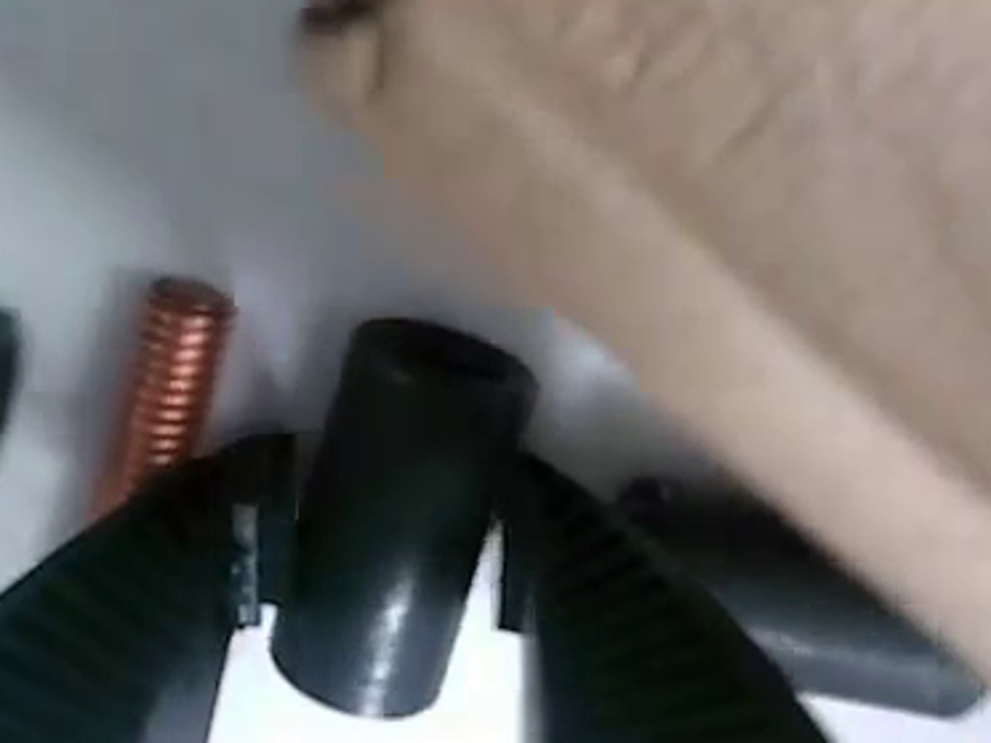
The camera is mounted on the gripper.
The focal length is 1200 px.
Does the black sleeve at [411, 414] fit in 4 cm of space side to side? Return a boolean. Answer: true
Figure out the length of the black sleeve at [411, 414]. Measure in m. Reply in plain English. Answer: Along its longest axis, the black sleeve at [411, 414] measures 0.036 m.
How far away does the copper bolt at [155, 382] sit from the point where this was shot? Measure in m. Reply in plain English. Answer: From the lens, the copper bolt at [155, 382] is about 0.106 m away.
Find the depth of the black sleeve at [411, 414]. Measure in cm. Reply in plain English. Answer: The black sleeve at [411, 414] sits 10.3 cm from the camera.
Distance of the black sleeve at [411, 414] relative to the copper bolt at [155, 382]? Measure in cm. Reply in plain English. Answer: As the crow flies, the copper bolt at [155, 382] to the black sleeve at [411, 414] is 2.3 cm.
